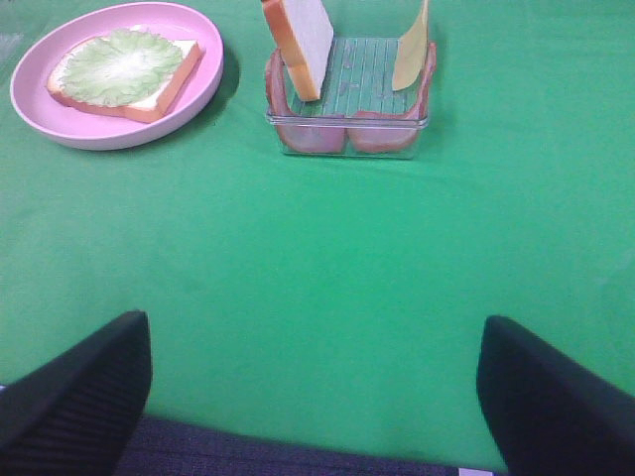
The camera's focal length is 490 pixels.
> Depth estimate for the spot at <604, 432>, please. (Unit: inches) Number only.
3.0
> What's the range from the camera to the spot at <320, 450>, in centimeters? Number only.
30.2
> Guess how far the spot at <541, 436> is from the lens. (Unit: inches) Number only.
3.7
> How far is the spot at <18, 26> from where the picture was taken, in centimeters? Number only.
59.5
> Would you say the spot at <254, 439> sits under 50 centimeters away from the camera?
Yes.
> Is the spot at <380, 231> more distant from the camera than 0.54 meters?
No.
